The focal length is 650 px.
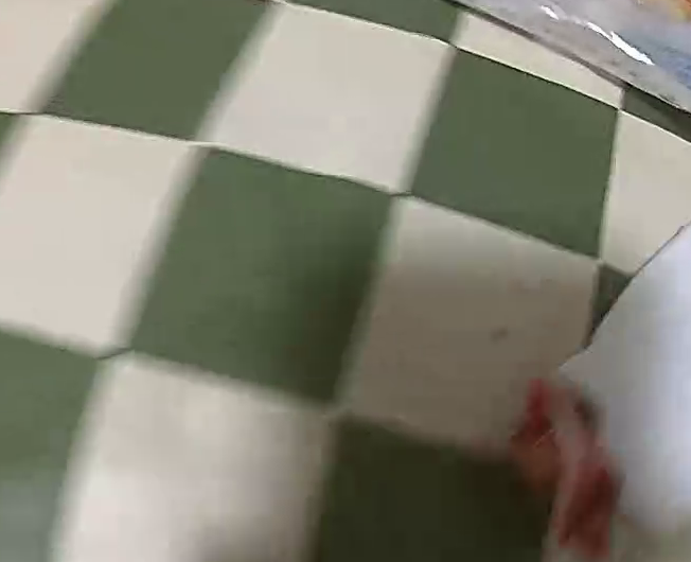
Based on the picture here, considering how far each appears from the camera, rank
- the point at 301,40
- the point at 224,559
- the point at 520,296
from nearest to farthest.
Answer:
1. the point at 224,559
2. the point at 520,296
3. the point at 301,40

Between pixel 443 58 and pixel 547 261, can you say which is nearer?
pixel 547 261

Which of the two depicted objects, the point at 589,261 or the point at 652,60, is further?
the point at 652,60

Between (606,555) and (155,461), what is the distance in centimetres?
14.2

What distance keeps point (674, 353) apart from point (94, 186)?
0.209m

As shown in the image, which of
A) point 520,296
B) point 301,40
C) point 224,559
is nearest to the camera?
point 224,559

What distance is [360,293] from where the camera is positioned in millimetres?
205

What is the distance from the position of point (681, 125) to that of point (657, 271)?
0.081m

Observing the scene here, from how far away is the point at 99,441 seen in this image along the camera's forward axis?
180 mm

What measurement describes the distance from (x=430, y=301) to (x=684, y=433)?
9.8cm

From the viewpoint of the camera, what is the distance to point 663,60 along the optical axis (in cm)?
26.2

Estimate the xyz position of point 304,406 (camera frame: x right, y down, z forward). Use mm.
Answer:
(-12, 36, 189)

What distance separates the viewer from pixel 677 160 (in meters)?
0.244

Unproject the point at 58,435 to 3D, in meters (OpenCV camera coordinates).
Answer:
(-0.088, 0.040, 0.179)

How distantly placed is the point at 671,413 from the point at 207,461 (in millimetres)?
152

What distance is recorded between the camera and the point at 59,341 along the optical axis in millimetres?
190

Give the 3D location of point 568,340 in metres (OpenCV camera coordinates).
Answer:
(0.073, 0.019, 0.206)

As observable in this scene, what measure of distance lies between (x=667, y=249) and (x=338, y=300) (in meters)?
0.125

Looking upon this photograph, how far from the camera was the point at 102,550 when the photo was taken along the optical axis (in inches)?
6.58

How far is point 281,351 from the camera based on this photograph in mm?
195

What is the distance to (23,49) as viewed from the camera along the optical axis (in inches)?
9.29

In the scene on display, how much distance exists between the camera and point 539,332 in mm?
206
